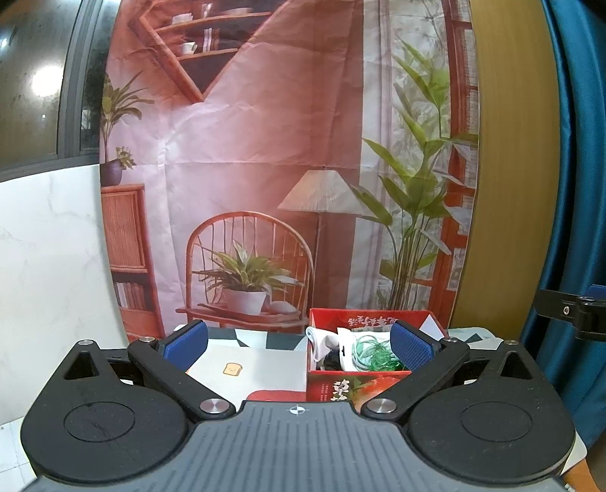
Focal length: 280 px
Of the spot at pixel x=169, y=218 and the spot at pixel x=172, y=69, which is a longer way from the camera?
The spot at pixel x=169, y=218

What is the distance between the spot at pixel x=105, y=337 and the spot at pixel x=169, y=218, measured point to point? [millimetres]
~694 millimeters

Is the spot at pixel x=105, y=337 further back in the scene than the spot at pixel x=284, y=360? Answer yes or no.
Yes

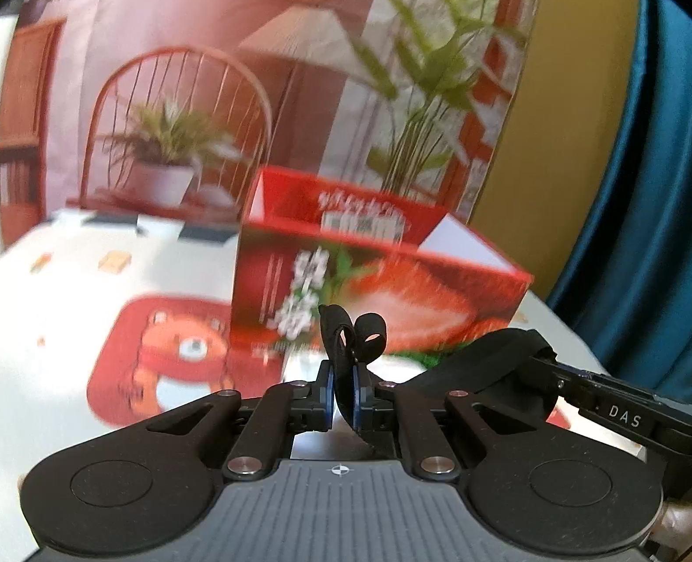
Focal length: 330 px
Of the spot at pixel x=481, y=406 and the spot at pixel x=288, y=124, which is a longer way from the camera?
The spot at pixel x=288, y=124

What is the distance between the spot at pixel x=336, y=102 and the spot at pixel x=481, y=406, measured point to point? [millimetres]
~622 millimeters

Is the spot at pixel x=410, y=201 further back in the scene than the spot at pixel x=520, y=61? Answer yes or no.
No

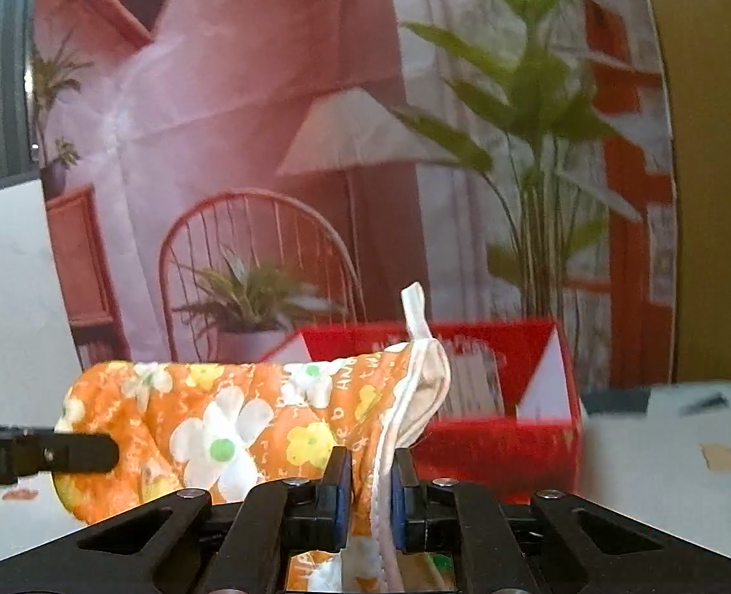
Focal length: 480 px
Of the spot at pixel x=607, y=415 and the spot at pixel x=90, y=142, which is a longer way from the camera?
The spot at pixel x=90, y=142

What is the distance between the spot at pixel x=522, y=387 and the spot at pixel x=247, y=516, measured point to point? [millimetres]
~486 millimeters

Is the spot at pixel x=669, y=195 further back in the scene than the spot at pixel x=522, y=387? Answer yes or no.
Yes

